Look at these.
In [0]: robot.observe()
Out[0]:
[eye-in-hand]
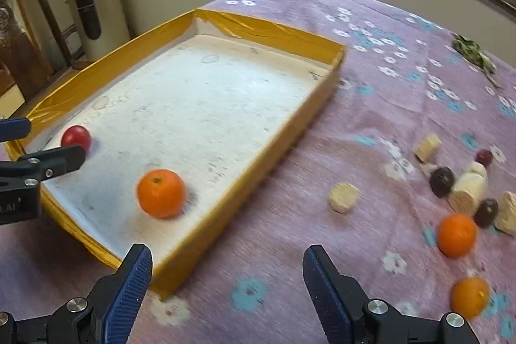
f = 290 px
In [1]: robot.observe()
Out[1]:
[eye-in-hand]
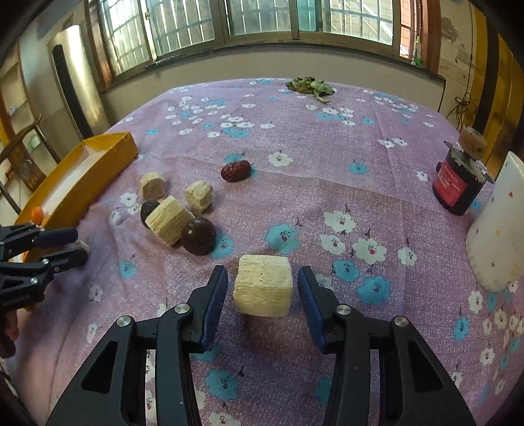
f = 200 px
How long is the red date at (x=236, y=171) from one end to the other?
3.0 centimeters

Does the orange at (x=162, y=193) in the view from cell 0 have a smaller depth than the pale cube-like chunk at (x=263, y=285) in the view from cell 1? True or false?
False

